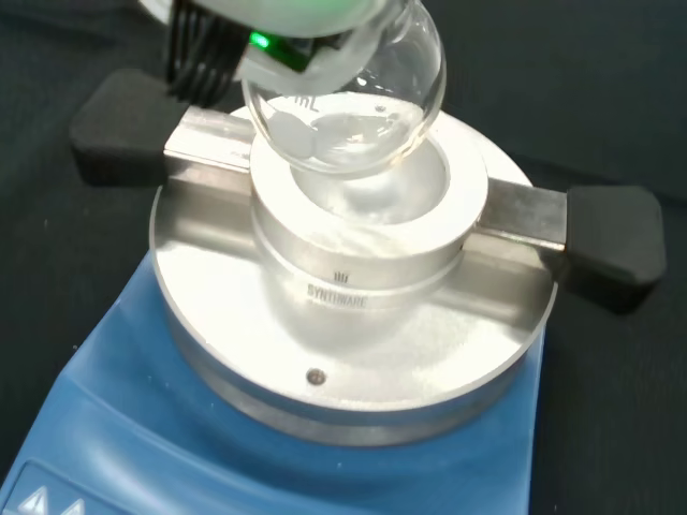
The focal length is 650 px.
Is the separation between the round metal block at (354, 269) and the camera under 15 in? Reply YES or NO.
YES.
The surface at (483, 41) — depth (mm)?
The depth is 462 mm.
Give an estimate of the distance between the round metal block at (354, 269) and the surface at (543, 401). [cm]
They're about 14.7 cm apart.
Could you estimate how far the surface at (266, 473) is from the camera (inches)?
I'd say 8.1 in.
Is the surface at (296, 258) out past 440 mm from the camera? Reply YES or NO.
NO.
